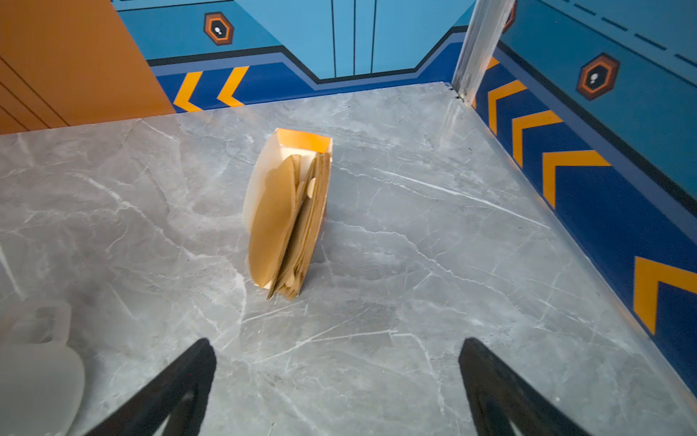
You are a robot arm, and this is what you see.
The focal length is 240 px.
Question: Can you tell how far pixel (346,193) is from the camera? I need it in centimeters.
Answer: 34.1

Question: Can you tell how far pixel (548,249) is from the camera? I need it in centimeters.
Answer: 28.6

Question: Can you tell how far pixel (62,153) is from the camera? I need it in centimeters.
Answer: 40.5

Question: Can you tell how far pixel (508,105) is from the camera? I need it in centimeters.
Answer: 43.1

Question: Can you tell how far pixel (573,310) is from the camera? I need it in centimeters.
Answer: 24.8

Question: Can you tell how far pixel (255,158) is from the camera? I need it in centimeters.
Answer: 38.4

